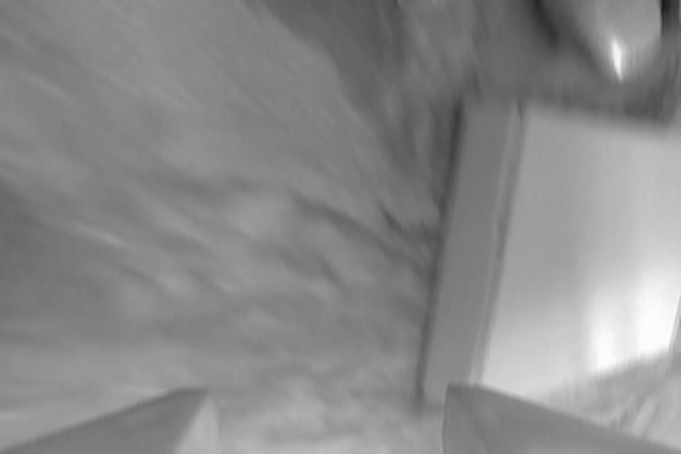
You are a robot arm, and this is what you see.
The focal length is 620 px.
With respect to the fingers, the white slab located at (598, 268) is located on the right.
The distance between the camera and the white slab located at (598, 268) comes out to 300 millimetres.
